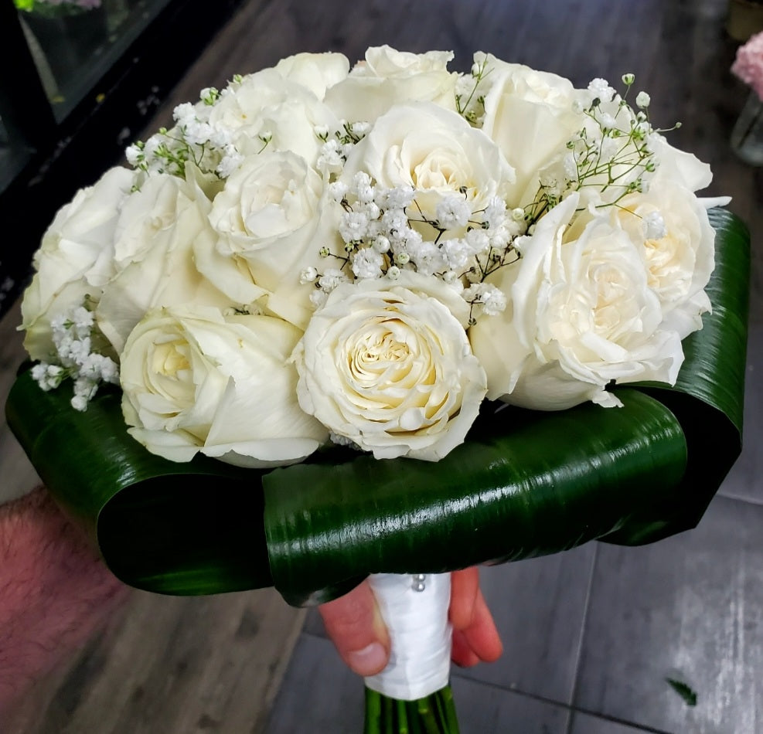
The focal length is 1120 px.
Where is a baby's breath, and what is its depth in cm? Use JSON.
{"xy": [76, 357], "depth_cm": 43.5}
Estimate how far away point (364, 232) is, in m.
0.409
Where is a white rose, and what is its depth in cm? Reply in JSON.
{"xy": [575, 319], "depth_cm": 41.0}
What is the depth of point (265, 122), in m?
0.430
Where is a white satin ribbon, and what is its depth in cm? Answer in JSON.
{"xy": [414, 633], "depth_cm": 57.0}
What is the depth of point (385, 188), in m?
0.412
